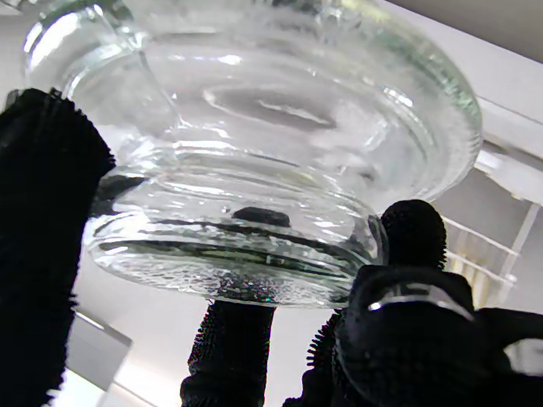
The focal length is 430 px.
> Does pixel <465, 206> lie beyond 23cm of the camera?
Options: Yes | No
Yes
> From this vantage point, how far off is pixel <481, 222>?
Options: 71cm | 40cm | 126cm
40cm
> What distance is there between pixel <33, 180> and pixel <540, 8>?
Options: 17cm | 26cm | 41cm | 11cm
41cm
> Depth to pixel <33, 180>, please.
Options: 14cm | 7cm
7cm
> Quick check: how far is pixel <541, 40> from pixel <465, 206>?
Options: 34cm | 16cm
16cm
> What distance is there between pixel <495, 41> and pixel <56, 133>?
Options: 46cm | 28cm
46cm
